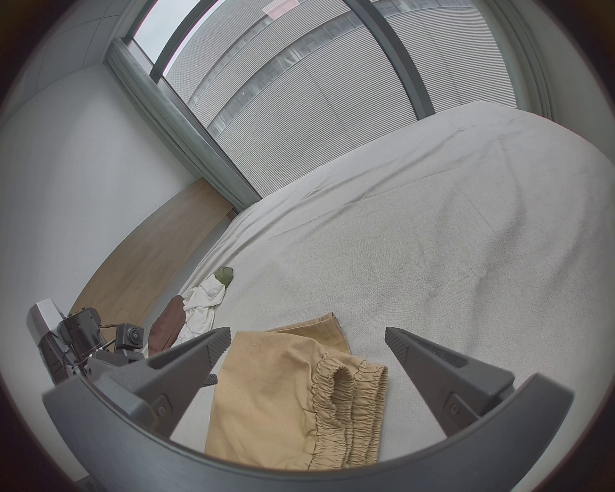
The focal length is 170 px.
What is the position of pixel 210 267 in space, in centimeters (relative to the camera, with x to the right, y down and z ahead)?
(-48.9, 10.5, 77.0)

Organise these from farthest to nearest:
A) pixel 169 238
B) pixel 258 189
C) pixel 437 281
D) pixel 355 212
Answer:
pixel 258 189 → pixel 169 238 → pixel 355 212 → pixel 437 281

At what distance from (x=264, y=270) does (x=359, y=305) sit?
0.966 ft

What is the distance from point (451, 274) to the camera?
0.525 ft

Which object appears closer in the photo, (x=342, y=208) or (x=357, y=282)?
(x=357, y=282)

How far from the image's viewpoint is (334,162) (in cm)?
84.0

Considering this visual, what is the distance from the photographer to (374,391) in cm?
11.1

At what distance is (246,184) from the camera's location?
124.7cm

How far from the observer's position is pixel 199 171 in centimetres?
114.7

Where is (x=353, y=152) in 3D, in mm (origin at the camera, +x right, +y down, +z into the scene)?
(249, -499, 792)

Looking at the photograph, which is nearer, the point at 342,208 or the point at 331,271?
the point at 331,271

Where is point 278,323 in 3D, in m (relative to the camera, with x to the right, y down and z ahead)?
(-0.050, 0.138, 0.279)

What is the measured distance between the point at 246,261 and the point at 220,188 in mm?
1009

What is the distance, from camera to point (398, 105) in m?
0.730

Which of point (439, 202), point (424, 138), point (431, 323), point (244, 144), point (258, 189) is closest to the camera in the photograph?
point (431, 323)

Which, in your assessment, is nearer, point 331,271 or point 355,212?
point 331,271

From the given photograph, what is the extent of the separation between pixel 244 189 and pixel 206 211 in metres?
0.355

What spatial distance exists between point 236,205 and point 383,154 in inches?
47.92

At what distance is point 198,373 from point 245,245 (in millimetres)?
653

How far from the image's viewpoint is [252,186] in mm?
1326

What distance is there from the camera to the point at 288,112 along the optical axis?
35.48 inches

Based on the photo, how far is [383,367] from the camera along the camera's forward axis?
4.88 inches

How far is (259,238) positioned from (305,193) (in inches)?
11.04
